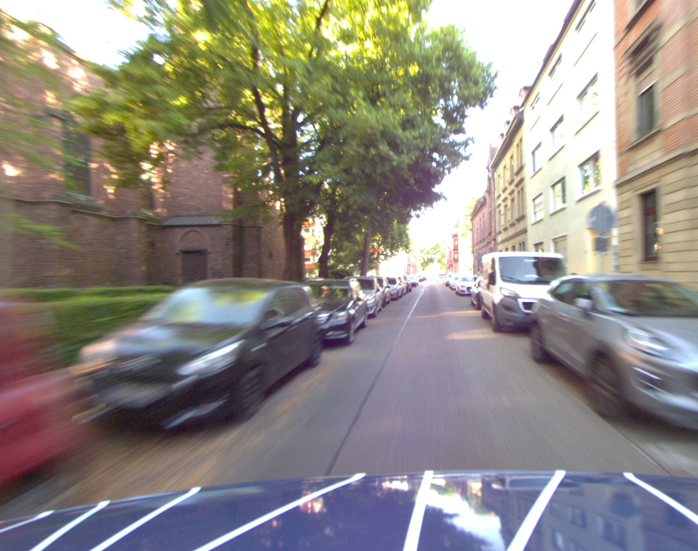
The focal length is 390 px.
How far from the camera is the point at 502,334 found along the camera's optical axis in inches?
383

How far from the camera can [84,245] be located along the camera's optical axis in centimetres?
2387

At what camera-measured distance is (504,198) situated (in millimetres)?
30598

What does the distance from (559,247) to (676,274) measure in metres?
9.43

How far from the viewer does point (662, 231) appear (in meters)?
8.57

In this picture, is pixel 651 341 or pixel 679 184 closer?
pixel 651 341

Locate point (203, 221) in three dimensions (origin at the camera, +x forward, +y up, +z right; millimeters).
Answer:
(29358, 3651, -9379)

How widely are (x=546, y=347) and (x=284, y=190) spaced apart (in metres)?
14.6

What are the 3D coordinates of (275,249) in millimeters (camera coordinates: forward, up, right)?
(35308, 2165, -5725)

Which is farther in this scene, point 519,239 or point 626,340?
point 519,239

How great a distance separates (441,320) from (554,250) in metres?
9.10

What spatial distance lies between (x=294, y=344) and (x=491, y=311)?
19.6ft

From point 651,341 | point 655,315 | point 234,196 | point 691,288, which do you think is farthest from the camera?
point 234,196

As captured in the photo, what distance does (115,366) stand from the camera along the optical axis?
440 cm

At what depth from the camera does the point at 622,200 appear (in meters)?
10.7

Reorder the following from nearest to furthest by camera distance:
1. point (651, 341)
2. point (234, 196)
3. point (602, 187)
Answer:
point (651, 341), point (602, 187), point (234, 196)

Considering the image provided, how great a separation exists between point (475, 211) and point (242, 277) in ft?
124

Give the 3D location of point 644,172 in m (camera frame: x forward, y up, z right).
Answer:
(9.21, 2.83, 8.10)

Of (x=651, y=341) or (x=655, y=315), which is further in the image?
(x=655, y=315)

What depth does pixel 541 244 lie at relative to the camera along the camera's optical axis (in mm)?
20199

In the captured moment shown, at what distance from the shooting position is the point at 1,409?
243cm

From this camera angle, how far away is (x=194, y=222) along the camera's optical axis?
29.4 m

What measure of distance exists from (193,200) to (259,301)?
2703 centimetres
